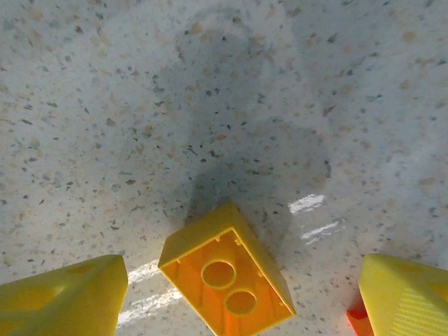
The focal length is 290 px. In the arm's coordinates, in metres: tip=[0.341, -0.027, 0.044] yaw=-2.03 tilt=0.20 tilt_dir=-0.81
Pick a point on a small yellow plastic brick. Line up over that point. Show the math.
Small yellow plastic brick: pixel (222, 275)
Going straight down, the gripper lands at: (239, 247)
Offset right in the picture ≈ -0.006 m
Offset up in the picture ≈ -0.012 m
Picture right, in the arm's axes = (cos(yaw), sin(yaw)) = (cos(-2.03), sin(-2.03)) = (-0.443, -0.896)
Picture up, in the arm's axes = (-sin(yaw), cos(yaw)) = (0.896, -0.443)
Move = offset right × picture right + offset up × picture up = -0.006 × (-0.443, -0.896) + (-0.012) × (0.896, -0.443) = (-0.008, 0.011) m
Goal = tip + move = (0.341, -0.027) + (-0.008, 0.011) = (0.333, -0.016) m
Length of the move = √((-0.008)² + 0.011²) = 0.014 m
Lined up before moving (within 0.02 m)? 0.014 < 0.02, so yes
